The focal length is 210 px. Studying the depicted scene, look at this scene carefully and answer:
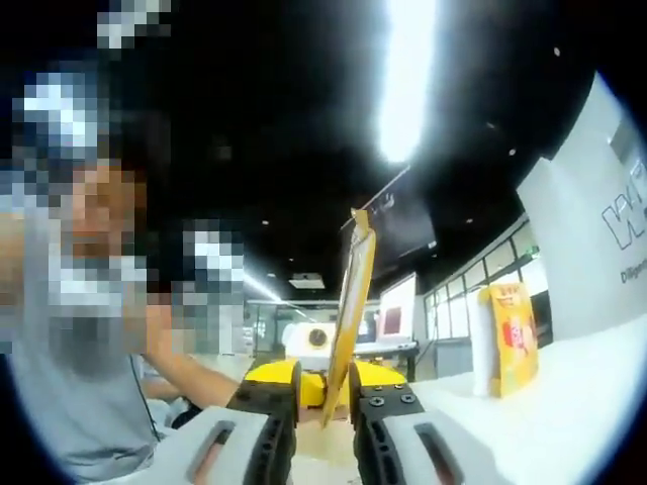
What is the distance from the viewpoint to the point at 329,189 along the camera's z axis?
8.070 ft

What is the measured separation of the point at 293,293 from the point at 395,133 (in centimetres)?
417.7

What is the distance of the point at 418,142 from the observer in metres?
1.833

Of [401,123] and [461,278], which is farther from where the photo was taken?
[461,278]

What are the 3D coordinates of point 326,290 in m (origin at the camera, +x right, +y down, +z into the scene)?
(-0.040, 0.702, 5.005)

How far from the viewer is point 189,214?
2622 mm

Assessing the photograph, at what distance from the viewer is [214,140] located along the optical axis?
1728mm

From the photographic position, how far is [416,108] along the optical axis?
4.485 feet

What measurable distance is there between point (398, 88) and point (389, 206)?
4.219 ft

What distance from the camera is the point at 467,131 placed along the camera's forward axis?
1.580 meters

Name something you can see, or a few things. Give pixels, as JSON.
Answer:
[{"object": "upright orange-yellow package", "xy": [511, 338]}, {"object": "pouch", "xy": [354, 293]}]

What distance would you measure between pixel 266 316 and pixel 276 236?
2.285 m

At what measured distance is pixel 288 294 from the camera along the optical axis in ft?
16.415

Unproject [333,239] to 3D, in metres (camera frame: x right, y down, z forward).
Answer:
(0.085, -0.330, 3.350)

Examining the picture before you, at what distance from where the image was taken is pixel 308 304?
5007 millimetres

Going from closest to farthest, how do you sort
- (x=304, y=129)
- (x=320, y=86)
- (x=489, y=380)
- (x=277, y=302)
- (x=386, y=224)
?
(x=489, y=380) < (x=386, y=224) < (x=320, y=86) < (x=304, y=129) < (x=277, y=302)

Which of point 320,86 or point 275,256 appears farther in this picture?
point 275,256

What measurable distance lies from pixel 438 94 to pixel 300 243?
9.431 feet
